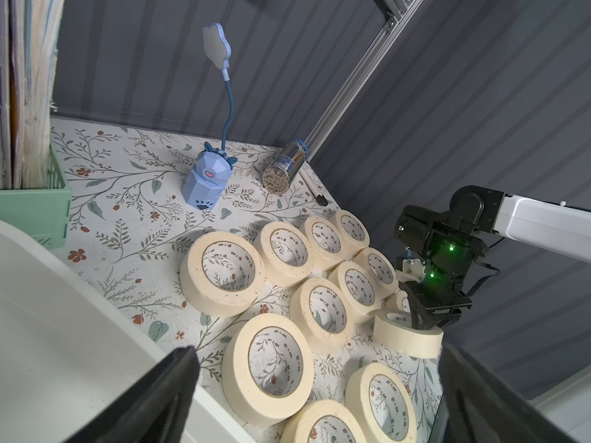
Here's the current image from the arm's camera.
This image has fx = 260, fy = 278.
Along the approach direction, how far is the box at (28,302) past the fingertips? Use a full sentence.
Answer:
The approach-axis offset between the TCP and the box at (28,302) is 10.7 cm.
How far left/right must the TCP travel to sit in line with the box at (28,302)? Use a full sentence.
Answer:
Seen from the wrist camera, the box at (28,302) is offset from the fingertips by 25.4 cm left.
